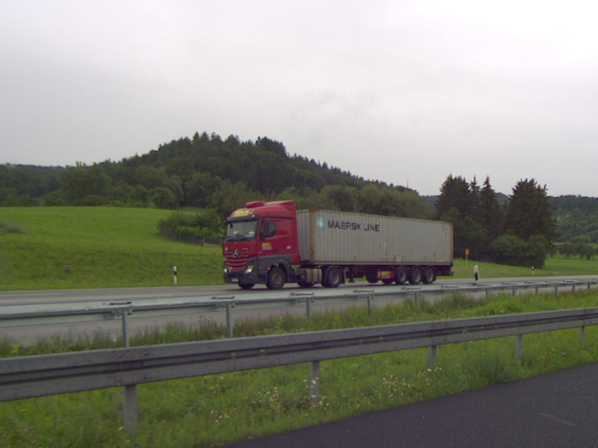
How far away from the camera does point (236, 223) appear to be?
1070 inches

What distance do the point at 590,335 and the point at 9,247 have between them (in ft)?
93.5

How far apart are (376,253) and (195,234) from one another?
26.4 m

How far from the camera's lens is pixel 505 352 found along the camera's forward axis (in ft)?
26.5

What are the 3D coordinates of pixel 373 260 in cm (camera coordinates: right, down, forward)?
(397, 186, 3023)

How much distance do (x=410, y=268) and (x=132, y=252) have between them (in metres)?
16.3

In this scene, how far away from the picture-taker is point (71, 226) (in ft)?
170

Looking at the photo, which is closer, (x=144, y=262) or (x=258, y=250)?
(x=258, y=250)

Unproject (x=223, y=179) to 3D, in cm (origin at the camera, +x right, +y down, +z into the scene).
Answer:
(-816, -463, 6468)

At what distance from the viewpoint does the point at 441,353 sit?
27.2 ft

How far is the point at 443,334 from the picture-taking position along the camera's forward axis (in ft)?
23.7

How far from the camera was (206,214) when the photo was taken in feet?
197

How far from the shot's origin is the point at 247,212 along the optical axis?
26.5 m

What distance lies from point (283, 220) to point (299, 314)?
46.4 ft

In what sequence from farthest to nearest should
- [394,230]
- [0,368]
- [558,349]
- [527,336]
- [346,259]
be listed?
[394,230]
[346,259]
[527,336]
[558,349]
[0,368]

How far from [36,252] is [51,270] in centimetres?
204

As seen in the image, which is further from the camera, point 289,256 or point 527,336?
point 289,256

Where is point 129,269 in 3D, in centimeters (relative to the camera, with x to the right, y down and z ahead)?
(-931, 246, 3264)

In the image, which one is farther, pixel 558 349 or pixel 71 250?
pixel 71 250

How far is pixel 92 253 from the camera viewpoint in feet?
108

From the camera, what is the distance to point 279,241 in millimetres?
25949

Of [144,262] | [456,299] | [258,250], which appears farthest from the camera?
[144,262]

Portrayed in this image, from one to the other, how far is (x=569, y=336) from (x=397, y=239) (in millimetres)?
21288
